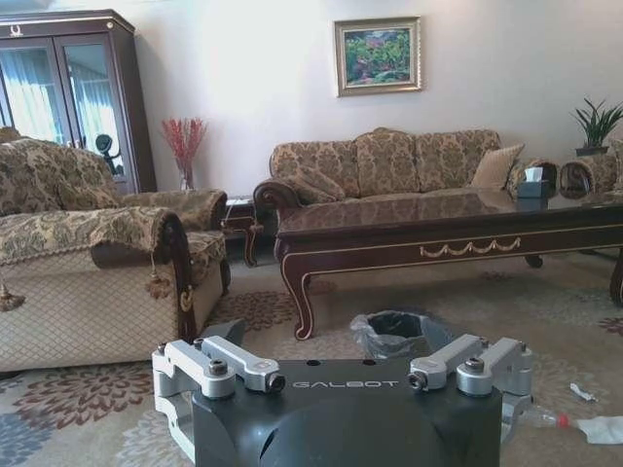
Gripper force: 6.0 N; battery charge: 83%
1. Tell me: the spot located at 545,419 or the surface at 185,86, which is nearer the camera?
the spot located at 545,419
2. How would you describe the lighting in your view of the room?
Soft, fairly bright indoor daylight
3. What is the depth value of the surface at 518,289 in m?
2.12 m
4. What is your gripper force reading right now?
My gripper force reading is 6.0 N.
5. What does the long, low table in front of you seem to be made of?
Dark polished wood
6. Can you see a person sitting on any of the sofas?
No, there is nobody sitting on the sofas.
